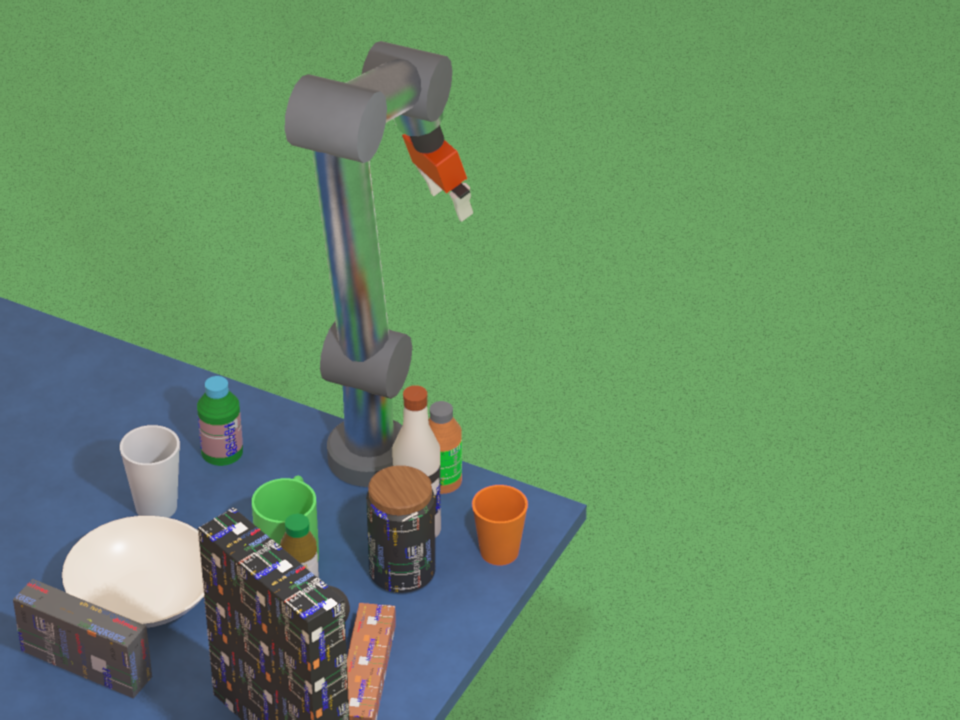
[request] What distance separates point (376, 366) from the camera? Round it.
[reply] 3.3 m
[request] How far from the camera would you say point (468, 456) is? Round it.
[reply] 4.6 m
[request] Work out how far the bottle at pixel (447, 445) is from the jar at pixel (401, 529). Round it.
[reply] 0.2 m
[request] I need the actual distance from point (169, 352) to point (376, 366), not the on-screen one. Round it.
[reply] 1.6 m
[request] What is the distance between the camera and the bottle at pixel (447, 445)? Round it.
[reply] 3.3 m
